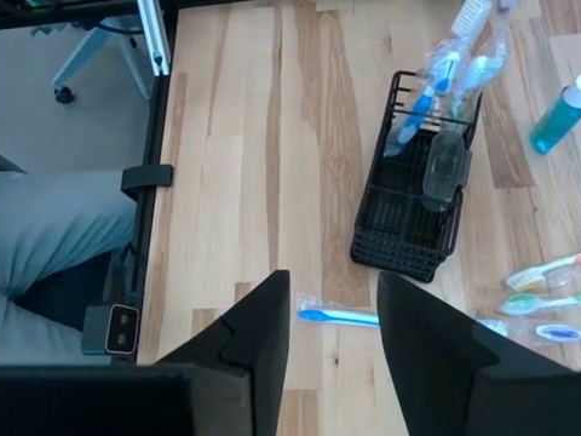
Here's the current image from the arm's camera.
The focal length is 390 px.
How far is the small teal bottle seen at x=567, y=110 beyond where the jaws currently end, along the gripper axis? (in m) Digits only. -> 0.262
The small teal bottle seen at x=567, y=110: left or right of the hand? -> right
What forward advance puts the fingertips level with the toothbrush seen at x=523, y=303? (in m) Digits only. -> 0.208
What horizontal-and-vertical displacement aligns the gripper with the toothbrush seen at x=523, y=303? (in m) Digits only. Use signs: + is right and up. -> 0.194, -0.139
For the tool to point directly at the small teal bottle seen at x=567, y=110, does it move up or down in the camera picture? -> up
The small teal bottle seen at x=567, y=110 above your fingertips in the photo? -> yes
